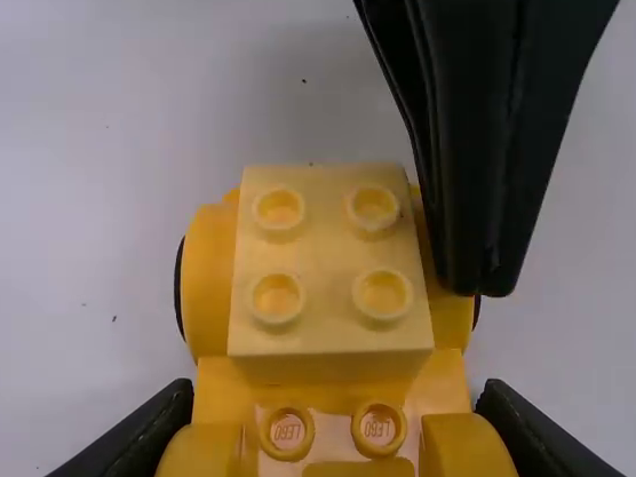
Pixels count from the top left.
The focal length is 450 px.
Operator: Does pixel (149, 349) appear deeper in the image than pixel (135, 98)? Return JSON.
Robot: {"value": false}
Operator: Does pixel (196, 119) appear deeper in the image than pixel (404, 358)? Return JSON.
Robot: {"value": true}
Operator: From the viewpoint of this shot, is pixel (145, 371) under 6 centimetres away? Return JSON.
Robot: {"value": false}
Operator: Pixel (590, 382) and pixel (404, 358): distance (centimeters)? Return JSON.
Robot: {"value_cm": 6.0}
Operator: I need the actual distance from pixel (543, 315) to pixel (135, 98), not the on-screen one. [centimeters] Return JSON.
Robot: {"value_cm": 14.0}
